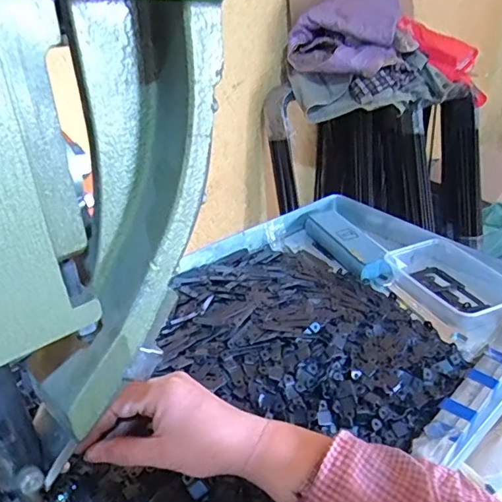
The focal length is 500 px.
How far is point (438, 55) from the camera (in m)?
1.534
